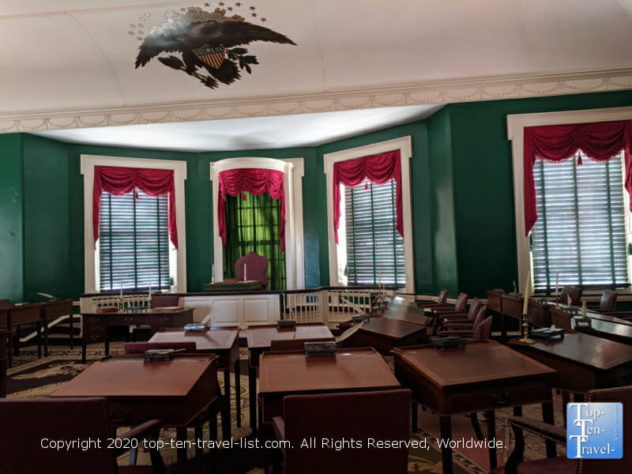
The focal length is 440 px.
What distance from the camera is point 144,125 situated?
7.92m

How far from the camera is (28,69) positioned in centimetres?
709

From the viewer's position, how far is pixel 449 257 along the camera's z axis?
720cm

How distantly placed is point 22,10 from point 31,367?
16.4ft

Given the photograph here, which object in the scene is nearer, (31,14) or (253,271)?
(31,14)

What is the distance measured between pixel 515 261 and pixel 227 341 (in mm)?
5187

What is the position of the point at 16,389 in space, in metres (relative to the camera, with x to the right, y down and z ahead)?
(-3.59, 1.82, 5.23)

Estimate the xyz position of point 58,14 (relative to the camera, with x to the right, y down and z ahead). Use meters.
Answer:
(-3.58, -3.09, 6.06)

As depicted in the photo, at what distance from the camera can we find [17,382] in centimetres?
554

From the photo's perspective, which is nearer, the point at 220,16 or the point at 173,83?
the point at 220,16

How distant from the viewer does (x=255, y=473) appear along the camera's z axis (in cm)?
287

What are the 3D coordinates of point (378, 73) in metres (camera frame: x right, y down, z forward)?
(1.03, -2.68, 7.12)

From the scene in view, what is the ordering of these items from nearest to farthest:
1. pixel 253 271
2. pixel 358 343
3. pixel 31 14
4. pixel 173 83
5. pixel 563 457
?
pixel 563 457 → pixel 358 343 → pixel 31 14 → pixel 173 83 → pixel 253 271

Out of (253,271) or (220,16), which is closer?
(220,16)

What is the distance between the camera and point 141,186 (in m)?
9.23

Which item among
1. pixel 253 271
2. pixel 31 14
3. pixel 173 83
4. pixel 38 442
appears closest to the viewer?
pixel 38 442

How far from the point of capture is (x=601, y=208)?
6785mm

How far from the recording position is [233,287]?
25.2 feet

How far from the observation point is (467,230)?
6.97 metres

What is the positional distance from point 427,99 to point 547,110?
186 centimetres

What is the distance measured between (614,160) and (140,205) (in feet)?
29.1

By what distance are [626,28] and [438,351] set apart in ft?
20.1

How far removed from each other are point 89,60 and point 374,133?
5092mm
